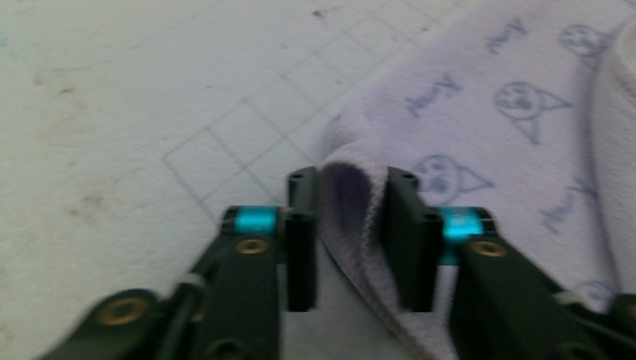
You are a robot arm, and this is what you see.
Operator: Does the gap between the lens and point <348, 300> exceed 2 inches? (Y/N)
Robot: Y
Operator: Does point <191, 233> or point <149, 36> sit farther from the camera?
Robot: point <149, 36>
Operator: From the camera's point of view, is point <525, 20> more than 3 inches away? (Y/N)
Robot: Y
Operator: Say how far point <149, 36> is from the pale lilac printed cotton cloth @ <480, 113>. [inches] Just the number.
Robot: 5.7
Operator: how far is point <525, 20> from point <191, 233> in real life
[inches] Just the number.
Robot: 6.9
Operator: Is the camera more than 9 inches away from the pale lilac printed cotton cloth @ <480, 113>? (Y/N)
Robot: N
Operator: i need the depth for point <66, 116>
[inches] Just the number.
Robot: 5.0
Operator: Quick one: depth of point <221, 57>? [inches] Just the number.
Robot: 5.6
